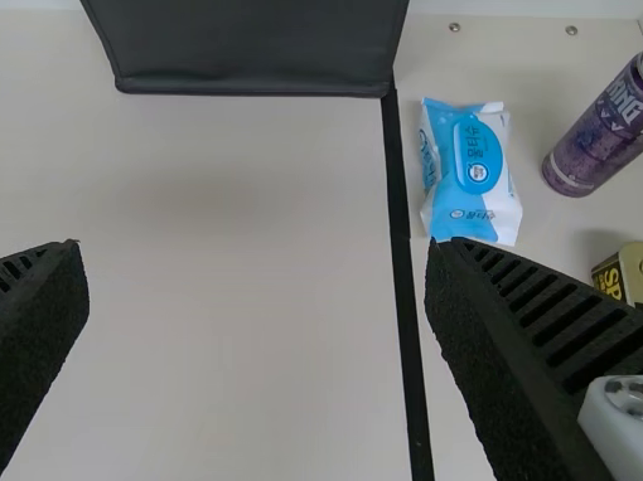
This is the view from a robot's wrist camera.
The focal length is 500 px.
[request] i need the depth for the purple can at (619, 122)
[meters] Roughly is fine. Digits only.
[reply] 0.41
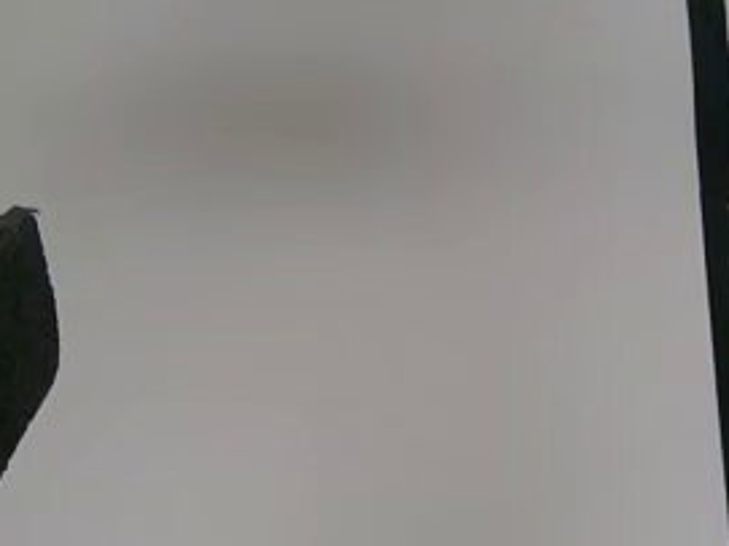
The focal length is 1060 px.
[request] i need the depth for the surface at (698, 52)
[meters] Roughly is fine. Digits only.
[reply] 0.48
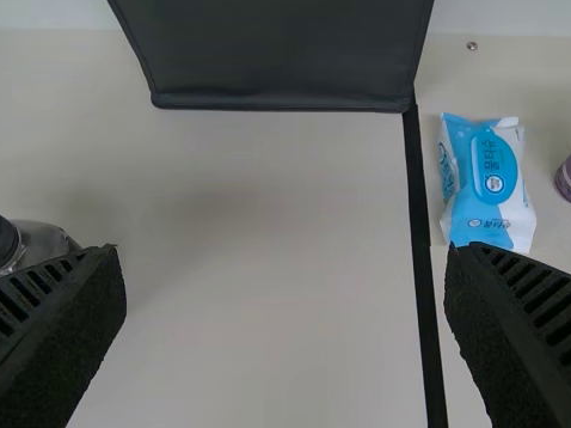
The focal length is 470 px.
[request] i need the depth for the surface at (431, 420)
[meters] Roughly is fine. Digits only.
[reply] 0.39
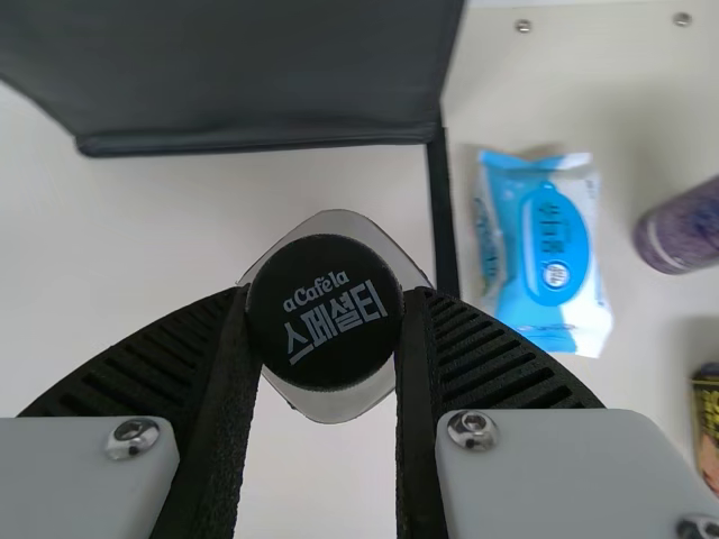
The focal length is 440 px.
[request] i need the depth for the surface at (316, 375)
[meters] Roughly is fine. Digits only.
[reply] 0.10
